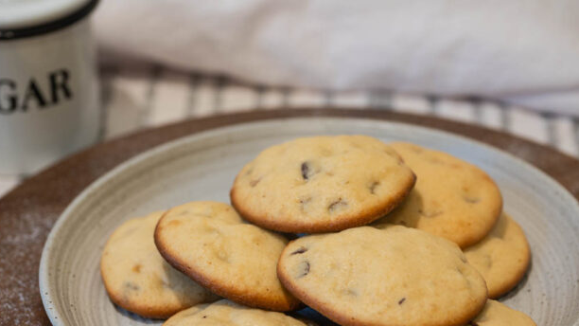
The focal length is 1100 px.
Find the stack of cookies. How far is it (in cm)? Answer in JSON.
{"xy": [336, 264], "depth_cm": 39.5}
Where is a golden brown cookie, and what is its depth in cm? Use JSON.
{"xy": [384, 280], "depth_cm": 39.0}
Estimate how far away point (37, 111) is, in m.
0.551
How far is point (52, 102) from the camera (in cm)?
55.4
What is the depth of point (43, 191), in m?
0.512
